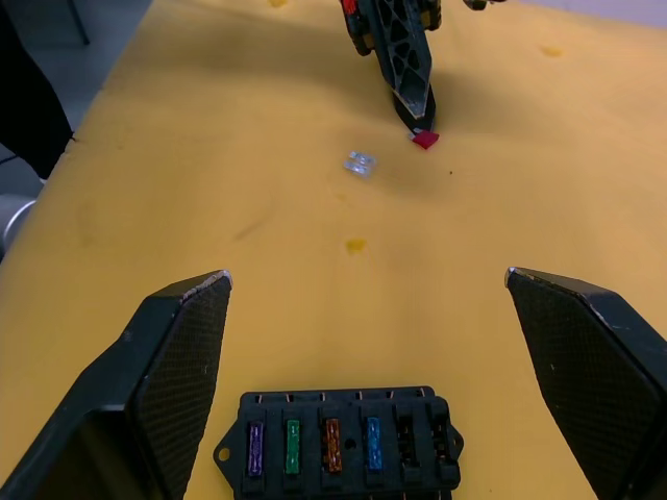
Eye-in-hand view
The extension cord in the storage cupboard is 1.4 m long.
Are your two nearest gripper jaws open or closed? They are open, with a wide gap between them.
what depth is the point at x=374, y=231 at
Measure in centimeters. 24.3 cm.
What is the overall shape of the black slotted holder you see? Roughly rectangular, with side tabs
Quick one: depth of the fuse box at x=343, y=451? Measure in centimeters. 15.9 cm.
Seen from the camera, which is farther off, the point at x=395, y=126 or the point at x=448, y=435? The point at x=395, y=126.
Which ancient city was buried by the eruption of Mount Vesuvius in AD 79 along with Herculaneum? Pompeii was buried along with Herculaneum.
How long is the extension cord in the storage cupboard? The extension cord is 1.4 m long.
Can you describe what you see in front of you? A black holder with colorful pieces in its slots sits on a yellow-orange surface between two dark gripper jaws, with a small clear piece and another robot gripper holding a small red item farther away.
